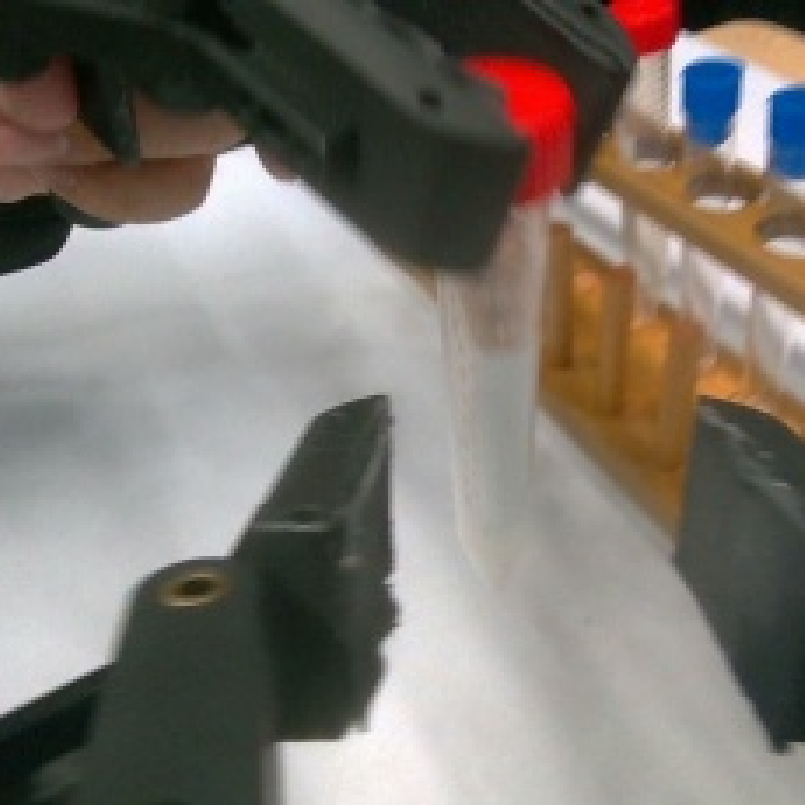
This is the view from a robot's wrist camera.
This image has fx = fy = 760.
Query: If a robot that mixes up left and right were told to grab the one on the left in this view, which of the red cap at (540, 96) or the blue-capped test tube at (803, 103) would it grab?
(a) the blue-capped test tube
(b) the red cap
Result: a
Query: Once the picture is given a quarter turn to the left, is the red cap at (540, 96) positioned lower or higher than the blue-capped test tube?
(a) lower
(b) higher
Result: a
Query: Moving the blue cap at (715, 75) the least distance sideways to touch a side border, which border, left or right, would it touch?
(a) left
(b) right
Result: b
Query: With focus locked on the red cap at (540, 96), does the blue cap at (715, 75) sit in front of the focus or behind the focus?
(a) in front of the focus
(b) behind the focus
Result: b
